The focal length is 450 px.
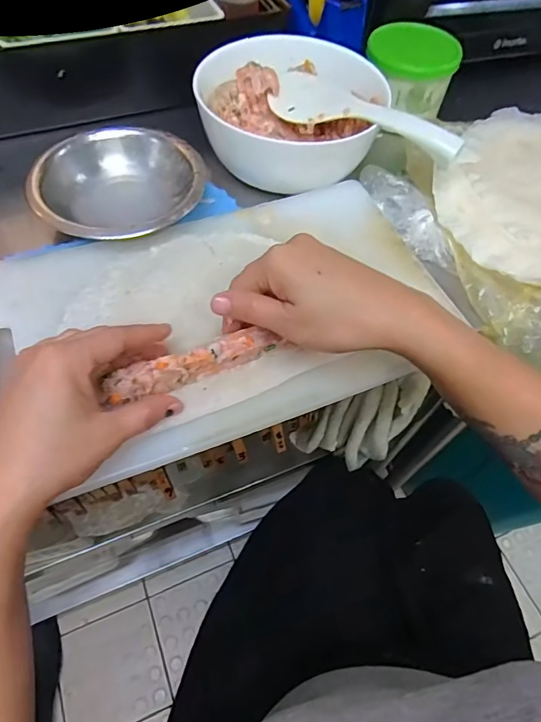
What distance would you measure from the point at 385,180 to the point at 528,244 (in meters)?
0.14

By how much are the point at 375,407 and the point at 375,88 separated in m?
0.32

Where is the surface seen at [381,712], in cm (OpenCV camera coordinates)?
(5.4, 17.2, 21.9)

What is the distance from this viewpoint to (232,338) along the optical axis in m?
0.32

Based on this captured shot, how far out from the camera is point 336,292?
26.7cm

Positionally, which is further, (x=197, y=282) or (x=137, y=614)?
(x=137, y=614)

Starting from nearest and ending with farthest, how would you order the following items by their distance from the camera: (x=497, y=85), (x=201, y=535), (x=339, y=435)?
1. (x=339, y=435)
2. (x=497, y=85)
3. (x=201, y=535)

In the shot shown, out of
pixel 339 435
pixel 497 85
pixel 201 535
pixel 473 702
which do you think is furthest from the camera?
pixel 201 535

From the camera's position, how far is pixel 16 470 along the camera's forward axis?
0.757ft

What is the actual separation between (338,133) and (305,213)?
100 mm

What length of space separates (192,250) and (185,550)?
740mm

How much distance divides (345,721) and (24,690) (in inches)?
6.96

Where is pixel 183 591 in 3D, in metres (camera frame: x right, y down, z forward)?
(-0.193, 0.513, 0.993)

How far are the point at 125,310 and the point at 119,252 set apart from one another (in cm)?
6.1

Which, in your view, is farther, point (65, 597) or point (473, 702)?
point (65, 597)

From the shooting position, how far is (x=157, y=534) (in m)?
0.93

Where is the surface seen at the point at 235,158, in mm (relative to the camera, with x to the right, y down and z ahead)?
(-34, -195, 431)

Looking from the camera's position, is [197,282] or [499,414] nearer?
[499,414]

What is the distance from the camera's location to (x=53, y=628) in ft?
3.04

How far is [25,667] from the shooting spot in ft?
0.83

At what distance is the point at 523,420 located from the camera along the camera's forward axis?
0.899 feet

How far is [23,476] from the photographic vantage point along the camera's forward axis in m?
0.23

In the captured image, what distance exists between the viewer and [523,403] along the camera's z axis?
272 mm
